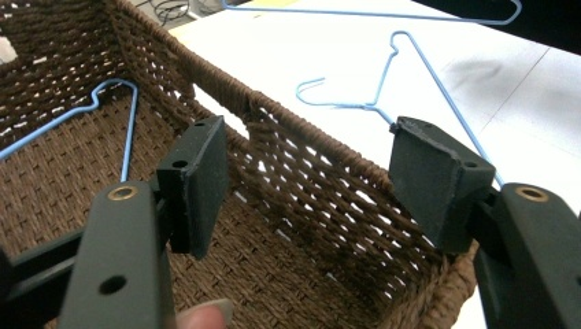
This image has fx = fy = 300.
### Which is the more faraway one, point x=214, y=207 or point x=465, y=309?
That would be point x=465, y=309.

### Is it the case that point x=537, y=23 lies farther from the camera than point x=370, y=226? Yes or no?
Yes

### Find the distance between point x=284, y=265 and the camera. No need to be exact.
Its depth is about 229 millimetres.

### How far does the camera sit from point x=254, y=292? No need to be exact.
Around 214 millimetres.

### How far from point x=452, y=284 is point x=254, y=292? No need to be exact.
I'd say 145 millimetres.

### Is the camera more than 70 millimetres away from point x=452, y=284? Yes or no?
Yes

